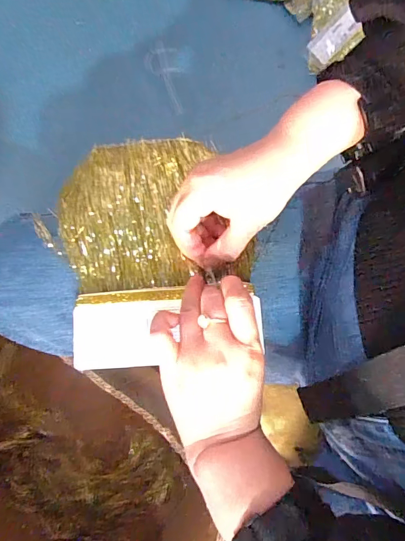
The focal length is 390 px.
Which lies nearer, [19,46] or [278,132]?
[278,132]

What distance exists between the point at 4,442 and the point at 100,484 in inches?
8.80

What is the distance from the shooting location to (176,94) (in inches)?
40.64

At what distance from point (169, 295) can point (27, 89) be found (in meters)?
0.932

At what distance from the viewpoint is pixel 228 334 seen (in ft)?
0.882

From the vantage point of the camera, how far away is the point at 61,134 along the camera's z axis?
3.376ft

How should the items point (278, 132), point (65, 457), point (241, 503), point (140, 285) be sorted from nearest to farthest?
point (241, 503) → point (278, 132) → point (140, 285) → point (65, 457)

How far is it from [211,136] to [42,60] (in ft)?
1.540

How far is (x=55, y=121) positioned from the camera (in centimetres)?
102.4

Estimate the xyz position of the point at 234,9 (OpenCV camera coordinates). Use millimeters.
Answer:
(91, -731, 1096)

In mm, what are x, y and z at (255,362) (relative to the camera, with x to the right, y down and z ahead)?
(36, 63, 269)

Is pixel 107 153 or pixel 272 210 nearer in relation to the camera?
pixel 272 210

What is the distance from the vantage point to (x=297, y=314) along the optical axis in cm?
36.6

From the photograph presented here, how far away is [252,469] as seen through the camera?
266 mm

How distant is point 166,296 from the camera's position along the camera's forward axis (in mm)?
334

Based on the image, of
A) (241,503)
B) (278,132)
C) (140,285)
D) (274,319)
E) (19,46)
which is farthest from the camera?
(19,46)

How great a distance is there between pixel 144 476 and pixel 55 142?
2.770 feet

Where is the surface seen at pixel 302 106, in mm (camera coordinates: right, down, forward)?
(76, -124, 297)

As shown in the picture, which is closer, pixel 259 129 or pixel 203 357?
pixel 203 357

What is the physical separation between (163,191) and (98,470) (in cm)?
69.8

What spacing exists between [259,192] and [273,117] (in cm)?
82.8

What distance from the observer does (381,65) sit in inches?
11.28

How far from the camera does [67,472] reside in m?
0.820
